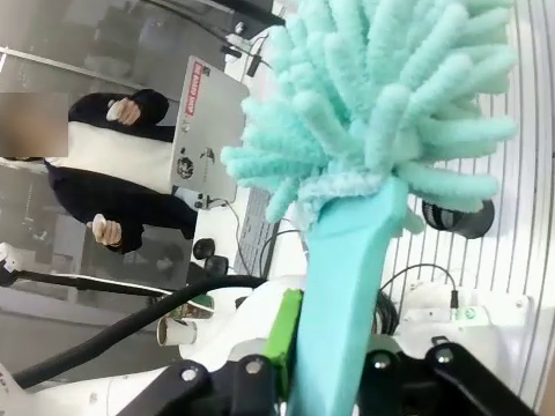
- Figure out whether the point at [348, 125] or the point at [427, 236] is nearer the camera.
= point at [348, 125]
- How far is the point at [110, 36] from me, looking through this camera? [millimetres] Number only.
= 2237
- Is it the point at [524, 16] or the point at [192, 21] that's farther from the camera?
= point at [192, 21]
